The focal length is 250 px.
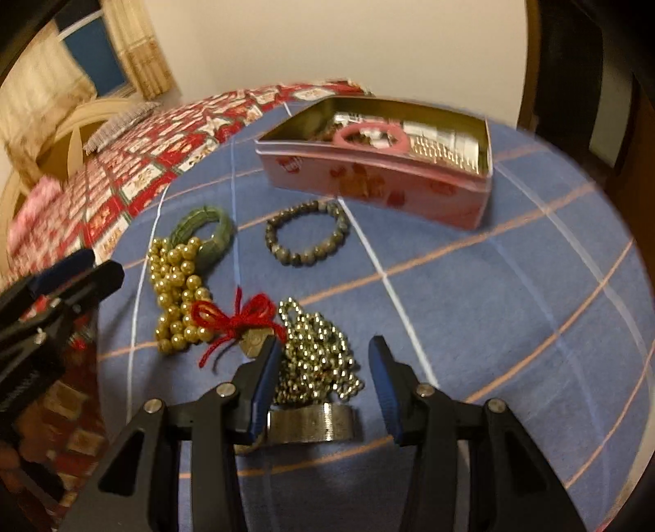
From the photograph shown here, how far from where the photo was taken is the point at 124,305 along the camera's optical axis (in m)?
0.162

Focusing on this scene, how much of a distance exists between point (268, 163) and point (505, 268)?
0.684ft

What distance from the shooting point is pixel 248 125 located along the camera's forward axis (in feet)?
1.069

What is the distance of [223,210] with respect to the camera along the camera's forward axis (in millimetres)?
197

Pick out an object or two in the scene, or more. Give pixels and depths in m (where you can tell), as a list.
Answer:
- pink tin (381, 184): 0.168 m
- silver bead chain (317, 352)
- blue plaid cloth (491, 307): 0.123 m

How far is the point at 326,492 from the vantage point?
8.4cm

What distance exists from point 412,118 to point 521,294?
0.752 ft

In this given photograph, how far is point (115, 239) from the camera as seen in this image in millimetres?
258

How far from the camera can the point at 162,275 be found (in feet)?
0.566

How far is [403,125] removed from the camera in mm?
249

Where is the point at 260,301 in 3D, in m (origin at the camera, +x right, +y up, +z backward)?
(-0.036, -0.013, -0.150)

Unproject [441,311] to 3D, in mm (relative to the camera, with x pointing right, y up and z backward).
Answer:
(69, -18, -129)

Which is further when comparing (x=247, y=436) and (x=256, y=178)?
(x=256, y=178)

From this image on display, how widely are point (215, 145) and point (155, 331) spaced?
1.057 feet

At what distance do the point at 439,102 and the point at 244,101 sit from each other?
43.43 inches

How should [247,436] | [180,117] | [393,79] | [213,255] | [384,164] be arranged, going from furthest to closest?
[393,79], [180,117], [213,255], [384,164], [247,436]

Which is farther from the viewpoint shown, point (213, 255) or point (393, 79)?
point (393, 79)

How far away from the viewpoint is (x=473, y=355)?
0.363ft
